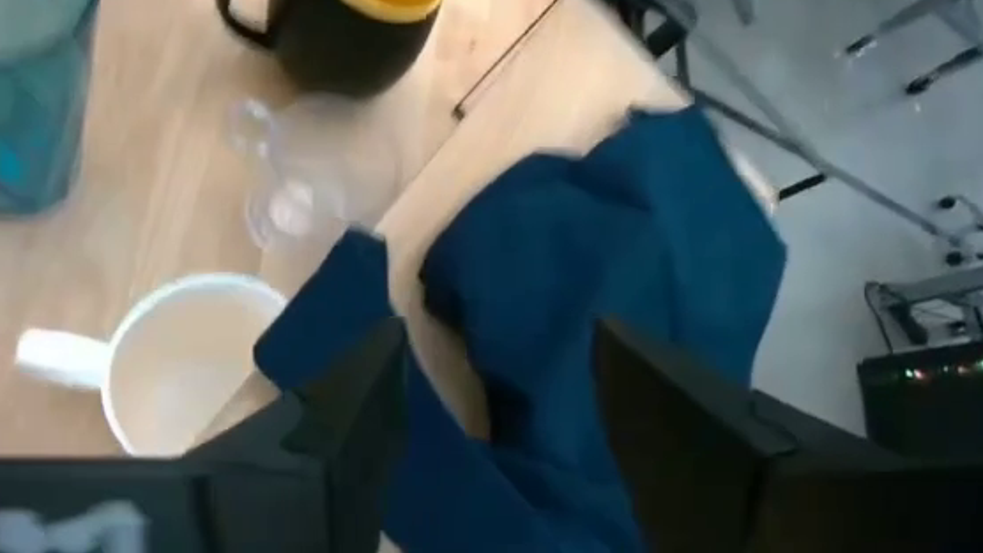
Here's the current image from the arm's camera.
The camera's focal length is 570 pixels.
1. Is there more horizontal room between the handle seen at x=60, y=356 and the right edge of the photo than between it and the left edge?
yes
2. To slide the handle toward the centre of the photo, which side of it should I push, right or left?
left
